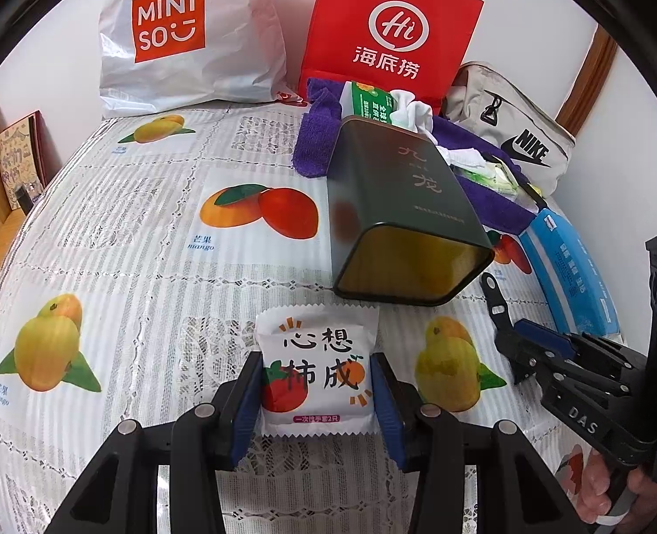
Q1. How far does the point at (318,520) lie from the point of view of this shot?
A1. 7.9 cm

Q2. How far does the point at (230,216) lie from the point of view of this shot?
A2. 17.1 cm

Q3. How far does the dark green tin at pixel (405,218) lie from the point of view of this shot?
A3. 11.4 cm

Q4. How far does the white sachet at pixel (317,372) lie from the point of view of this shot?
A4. 10.5 cm

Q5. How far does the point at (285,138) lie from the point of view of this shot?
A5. 25.1 cm

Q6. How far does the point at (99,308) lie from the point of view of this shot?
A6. 11.0 cm

